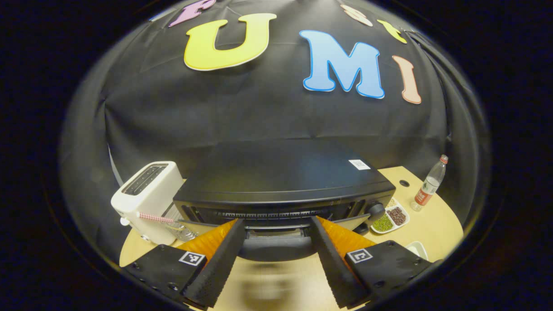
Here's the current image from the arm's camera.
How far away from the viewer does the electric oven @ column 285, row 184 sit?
19.5 cm.
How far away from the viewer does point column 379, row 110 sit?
44.7 cm.
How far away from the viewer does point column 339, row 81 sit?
40.1 cm.
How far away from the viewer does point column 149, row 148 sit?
44.0 cm.
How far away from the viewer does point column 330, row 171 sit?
22.7 cm.
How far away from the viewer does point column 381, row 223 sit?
27.8 cm.
